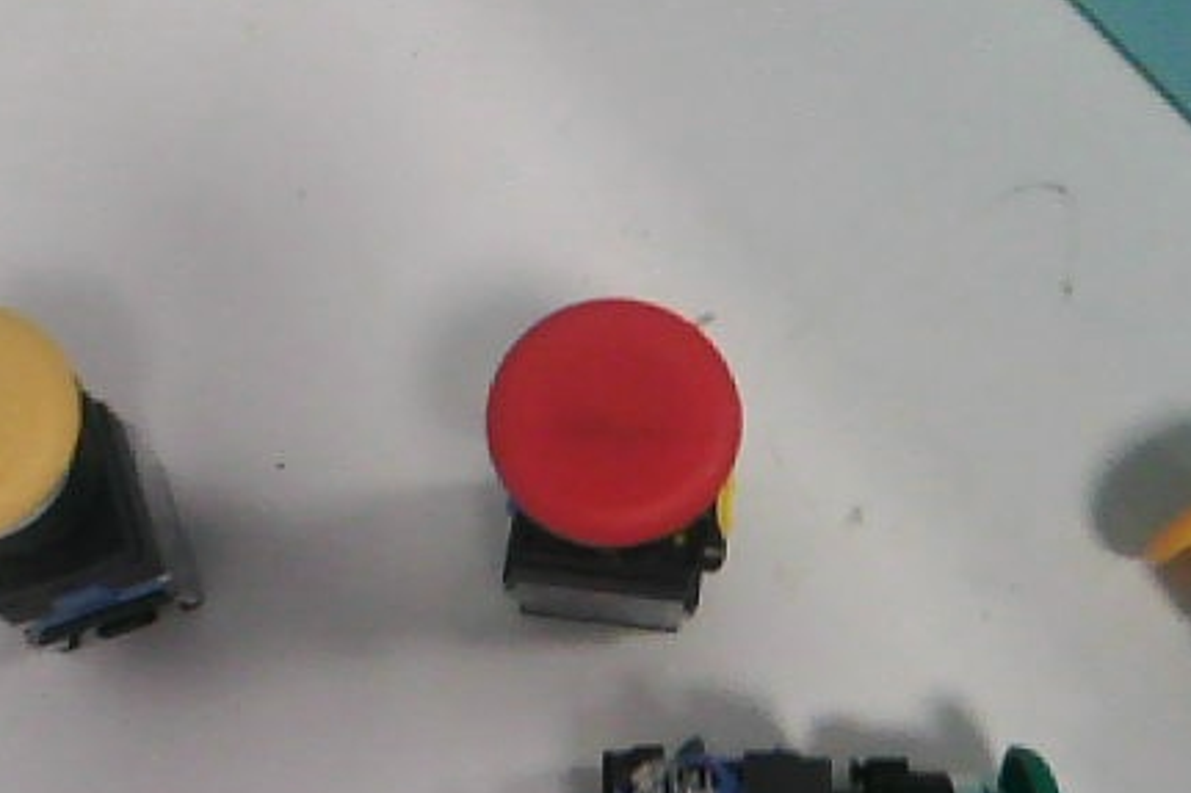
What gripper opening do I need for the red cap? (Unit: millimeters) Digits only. 38
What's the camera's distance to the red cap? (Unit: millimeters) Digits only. 204
